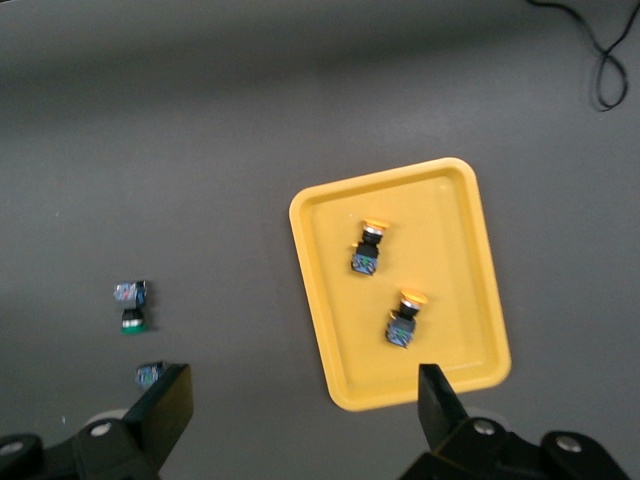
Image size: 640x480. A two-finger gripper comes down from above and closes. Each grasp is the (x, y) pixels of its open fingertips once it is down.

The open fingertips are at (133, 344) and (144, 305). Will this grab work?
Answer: No

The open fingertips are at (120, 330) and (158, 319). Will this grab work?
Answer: Yes

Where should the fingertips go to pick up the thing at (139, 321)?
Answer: [[118, 305], [154, 308]]

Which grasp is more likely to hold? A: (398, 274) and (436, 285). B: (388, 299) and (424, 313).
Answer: B

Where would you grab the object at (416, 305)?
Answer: [[384, 308], [420, 321]]

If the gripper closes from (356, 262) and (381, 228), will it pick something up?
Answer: No

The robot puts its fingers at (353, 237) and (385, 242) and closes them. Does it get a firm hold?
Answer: Yes

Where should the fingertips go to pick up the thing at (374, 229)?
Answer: [[351, 240], [386, 251]]

